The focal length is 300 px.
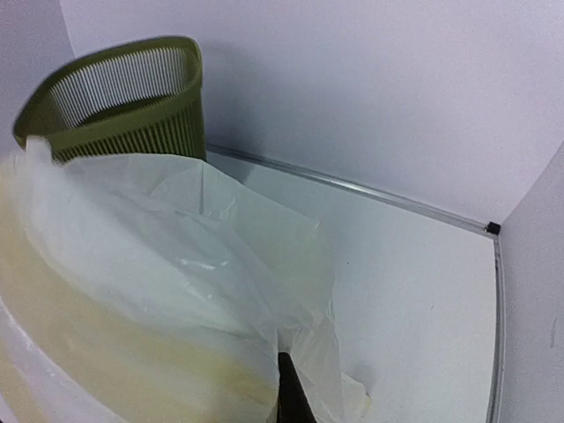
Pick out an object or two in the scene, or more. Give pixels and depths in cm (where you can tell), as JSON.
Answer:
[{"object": "trash bin", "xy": [123, 98], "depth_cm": 43.4}, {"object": "trash bag", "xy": [158, 291]}, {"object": "metal strip", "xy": [352, 189], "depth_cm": 57.8}]

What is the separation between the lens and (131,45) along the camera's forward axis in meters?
0.382

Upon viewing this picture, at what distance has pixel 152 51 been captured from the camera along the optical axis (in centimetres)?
39.3

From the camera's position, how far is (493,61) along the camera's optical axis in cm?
34.8

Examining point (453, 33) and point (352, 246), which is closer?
point (453, 33)

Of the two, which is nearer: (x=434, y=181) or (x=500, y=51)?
(x=500, y=51)

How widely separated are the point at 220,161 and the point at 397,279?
1.330 ft

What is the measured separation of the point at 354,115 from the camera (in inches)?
20.78

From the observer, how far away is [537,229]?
40.0cm

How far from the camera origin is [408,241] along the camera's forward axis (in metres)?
0.505

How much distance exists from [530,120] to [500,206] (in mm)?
219

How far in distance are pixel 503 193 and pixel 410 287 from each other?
0.315m

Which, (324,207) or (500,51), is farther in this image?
(324,207)

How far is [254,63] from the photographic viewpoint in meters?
0.509

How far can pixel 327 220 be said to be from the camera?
0.527 meters

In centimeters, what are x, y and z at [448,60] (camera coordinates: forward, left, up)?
(38.2, -27.1, 23.8)

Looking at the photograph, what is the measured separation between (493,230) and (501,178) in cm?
11.8

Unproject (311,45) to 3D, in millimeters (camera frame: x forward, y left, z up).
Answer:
(449, -59, 276)
